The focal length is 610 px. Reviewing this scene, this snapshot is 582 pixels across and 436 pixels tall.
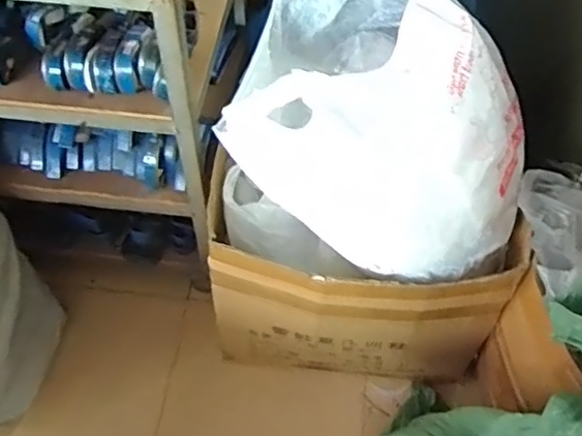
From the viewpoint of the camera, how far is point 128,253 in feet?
5.21

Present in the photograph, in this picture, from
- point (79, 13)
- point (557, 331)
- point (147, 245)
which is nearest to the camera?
point (557, 331)

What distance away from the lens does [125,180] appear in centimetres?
139.6

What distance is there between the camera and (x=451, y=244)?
103.7 cm

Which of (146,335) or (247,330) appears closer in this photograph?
(247,330)

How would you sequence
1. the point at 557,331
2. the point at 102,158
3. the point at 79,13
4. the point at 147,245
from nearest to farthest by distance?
1. the point at 557,331
2. the point at 79,13
3. the point at 102,158
4. the point at 147,245

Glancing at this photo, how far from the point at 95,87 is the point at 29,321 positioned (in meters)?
0.66

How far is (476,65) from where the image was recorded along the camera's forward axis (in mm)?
985

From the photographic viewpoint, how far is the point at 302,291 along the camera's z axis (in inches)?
44.51

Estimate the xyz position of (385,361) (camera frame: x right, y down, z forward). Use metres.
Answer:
(0.215, 0.322, 1.424)

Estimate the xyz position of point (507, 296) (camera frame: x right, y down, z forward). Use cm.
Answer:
(40.7, 14.4, 116.2)

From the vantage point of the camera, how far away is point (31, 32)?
1146 mm

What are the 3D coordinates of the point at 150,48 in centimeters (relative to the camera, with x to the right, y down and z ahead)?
(-25.7, -31.3, 109.9)

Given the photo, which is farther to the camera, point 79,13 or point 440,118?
point 79,13

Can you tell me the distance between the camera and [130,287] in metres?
1.61

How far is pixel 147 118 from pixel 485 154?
620mm

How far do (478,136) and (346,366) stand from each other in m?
0.67

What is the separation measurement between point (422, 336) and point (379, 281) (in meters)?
0.30

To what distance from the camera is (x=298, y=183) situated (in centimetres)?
101.9

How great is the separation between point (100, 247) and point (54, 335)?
23.5cm

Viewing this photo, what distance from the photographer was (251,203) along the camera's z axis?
3.950 feet

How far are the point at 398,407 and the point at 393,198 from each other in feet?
2.30

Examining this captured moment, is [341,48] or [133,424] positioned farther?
[133,424]
